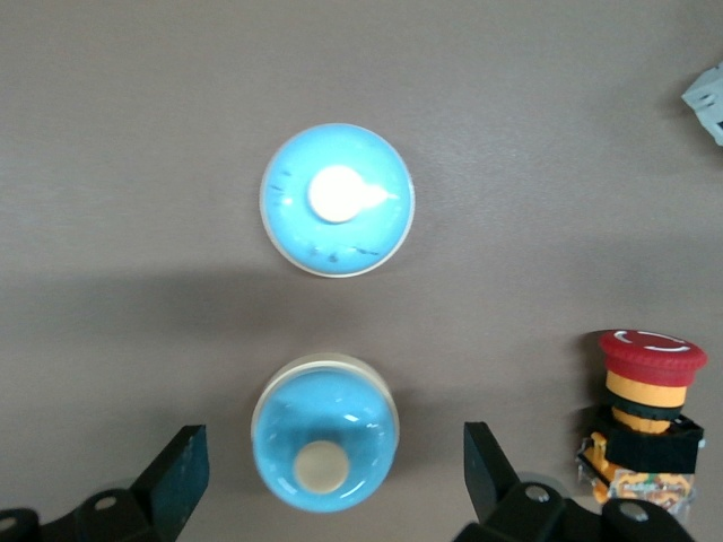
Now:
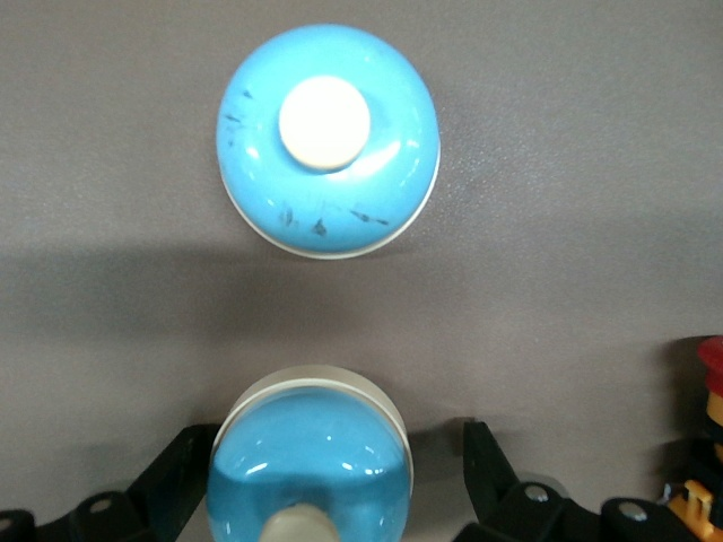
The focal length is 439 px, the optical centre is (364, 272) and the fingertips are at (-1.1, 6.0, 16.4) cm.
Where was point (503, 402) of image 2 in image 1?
[463, 379]
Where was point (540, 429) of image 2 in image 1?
[491, 399]
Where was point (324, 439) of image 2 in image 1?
[336, 401]
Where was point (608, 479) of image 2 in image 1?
[541, 435]
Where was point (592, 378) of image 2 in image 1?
[527, 361]
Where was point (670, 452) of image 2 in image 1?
[585, 415]
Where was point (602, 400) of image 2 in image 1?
[535, 377]
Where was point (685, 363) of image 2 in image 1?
[593, 349]
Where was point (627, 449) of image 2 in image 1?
[554, 414]
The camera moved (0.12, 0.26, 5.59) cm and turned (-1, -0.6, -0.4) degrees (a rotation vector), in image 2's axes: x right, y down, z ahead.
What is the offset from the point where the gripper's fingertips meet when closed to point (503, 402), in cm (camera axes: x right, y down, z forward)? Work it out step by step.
Match in image 1: (463, 379)
Lens distortion: small
With the camera's turn undone = (463, 379) rotated by (1, 0.6, 0.4) degrees = (467, 372)
Parallax in x = 467 - 503 = -36 px
Pixels from centre = 467 - 364 = 103 px
Depth = (focal length * move right - pixels from centre * move ahead) / parallax = (439 * 0.12 - 103 * 5.59) / (-36) = (52.68 - 575.77) / (-36) = -523.09 / (-36) = 14.5 cm
Right of the camera = (x - centre x) * depth / focal length = (503 - 364) * 14.5 / 439 = 4.6 cm
Down from the camera = (y - centre y) * depth / focal length = (402 - 272) * 14.5 / 439 = 4.3 cm
Offset = (right, down, depth) - fingertips = (4.6, 4.3, 14.5) - (-1.1, 6.0, 16.4) = (5.7, -1.7, -1.9) cm
If I closed now, would that point be between the fingertips? no
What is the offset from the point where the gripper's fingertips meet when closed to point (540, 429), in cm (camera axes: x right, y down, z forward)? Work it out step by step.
Match in image 1: (491, 399)
Lens distortion: small
With the camera's turn undone = (491, 399) rotated by (1, 0.6, 0.4) degrees = (494, 392)
Parallax in x = 494 - 540 = -46 px
Pixels from centre = 494 - 364 = 130 px
Depth = (focal length * move right - pixels from centre * move ahead) / parallax = (439 * 0.12 - 130 * 5.59) / (-46) = (52.68 - 726.7) / (-46) = -674.02 / (-46) = 14.7 cm
Right of the camera = (x - centre x) * depth / focal length = (540 - 364) * 14.7 / 439 = 5.9 cm
Down from the camera = (y - centre y) * depth / focal length = (429 - 272) * 14.7 / 439 = 5.3 cm
Offset = (right, down, depth) - fingertips = (5.9, 5.3, 14.7) - (-1.1, 6.0, 16.4) = (7.0, -0.7, -1.7) cm
If I closed now, would that point be between the fingertips? no
